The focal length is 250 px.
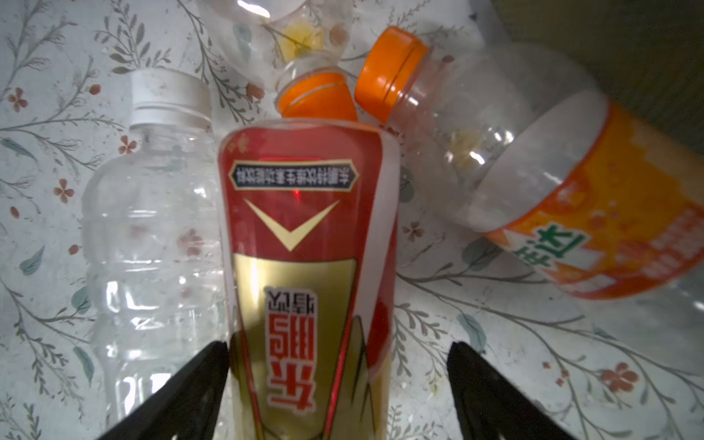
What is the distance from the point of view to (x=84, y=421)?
0.170 m

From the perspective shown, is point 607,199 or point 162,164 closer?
point 607,199

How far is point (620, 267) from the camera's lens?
72 mm

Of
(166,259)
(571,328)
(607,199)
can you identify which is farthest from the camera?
(571,328)

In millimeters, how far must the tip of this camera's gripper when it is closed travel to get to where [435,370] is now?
76

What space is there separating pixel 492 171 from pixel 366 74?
55 mm

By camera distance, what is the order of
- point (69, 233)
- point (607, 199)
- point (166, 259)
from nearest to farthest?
point (607, 199), point (166, 259), point (69, 233)

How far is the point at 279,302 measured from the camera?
0.075m

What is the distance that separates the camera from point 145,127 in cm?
10.3

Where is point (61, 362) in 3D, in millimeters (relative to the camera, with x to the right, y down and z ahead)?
(-190, 95, 169)

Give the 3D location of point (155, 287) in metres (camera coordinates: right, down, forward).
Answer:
(-0.066, 0.024, 0.088)

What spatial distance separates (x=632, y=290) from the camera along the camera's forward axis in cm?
7.3

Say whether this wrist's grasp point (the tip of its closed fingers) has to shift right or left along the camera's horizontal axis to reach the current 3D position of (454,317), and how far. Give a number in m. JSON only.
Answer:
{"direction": "right", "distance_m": 0.064}

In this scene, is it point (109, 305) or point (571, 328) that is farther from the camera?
point (571, 328)

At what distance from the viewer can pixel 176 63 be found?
0.475ft

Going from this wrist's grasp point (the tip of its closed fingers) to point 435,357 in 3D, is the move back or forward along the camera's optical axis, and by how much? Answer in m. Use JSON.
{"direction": "forward", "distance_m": 0.043}

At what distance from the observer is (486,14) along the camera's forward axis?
11.7 centimetres

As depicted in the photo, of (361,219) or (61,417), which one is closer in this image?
(361,219)

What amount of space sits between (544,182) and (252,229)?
9.0 centimetres

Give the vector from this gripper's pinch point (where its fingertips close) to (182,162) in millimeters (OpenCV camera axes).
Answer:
(-63, -71, 6)

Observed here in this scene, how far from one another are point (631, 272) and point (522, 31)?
0.088 metres

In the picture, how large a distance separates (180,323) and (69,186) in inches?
5.77

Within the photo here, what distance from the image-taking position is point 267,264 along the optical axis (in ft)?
0.247

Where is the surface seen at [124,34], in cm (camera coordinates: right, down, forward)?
(-12.8, -10.1, 14.7)

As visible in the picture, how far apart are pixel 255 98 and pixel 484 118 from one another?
0.117 meters

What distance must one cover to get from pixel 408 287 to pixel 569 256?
0.240 ft

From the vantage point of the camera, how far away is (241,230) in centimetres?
7.7
